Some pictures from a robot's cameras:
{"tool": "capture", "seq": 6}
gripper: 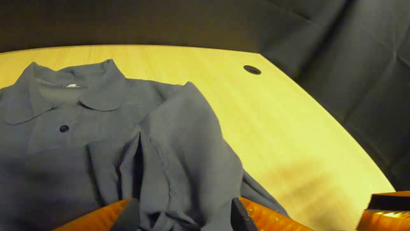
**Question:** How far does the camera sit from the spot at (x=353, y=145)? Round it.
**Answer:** 0.40 metres.

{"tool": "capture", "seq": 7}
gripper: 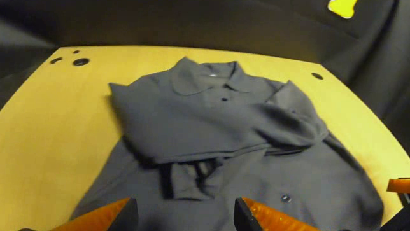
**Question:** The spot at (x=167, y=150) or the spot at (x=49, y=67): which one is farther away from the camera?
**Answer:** The spot at (x=49, y=67).

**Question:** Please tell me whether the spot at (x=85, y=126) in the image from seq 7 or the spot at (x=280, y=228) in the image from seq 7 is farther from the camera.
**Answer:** The spot at (x=85, y=126) in the image from seq 7.

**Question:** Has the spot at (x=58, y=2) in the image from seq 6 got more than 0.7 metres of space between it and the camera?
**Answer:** No.

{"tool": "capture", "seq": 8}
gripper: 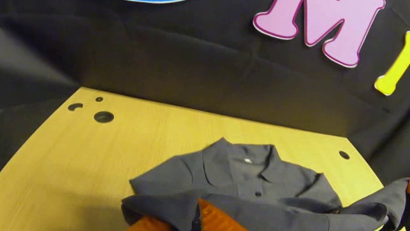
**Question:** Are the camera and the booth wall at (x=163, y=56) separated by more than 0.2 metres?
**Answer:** Yes.

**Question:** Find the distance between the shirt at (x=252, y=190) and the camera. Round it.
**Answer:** 0.42 metres.

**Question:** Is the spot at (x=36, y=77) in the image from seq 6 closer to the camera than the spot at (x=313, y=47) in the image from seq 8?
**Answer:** Yes.

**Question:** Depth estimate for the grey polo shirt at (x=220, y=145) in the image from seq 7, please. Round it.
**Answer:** 0.30 metres.

